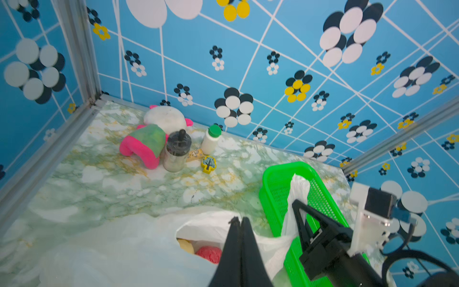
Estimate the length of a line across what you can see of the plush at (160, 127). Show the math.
Real span ≈ 17.5 cm
Edges: (138, 155), (176, 109)
Span in the image = √((176 - 138)² + (155 - 109)²) = 60 px
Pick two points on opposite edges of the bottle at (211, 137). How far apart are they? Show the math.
Real span ≈ 10.9 cm
Edges: (205, 154), (216, 125)
Span in the image = √((216 - 205)² + (154 - 125)²) = 31 px
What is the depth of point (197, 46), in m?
0.461
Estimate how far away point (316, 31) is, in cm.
44.5
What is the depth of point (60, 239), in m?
0.312
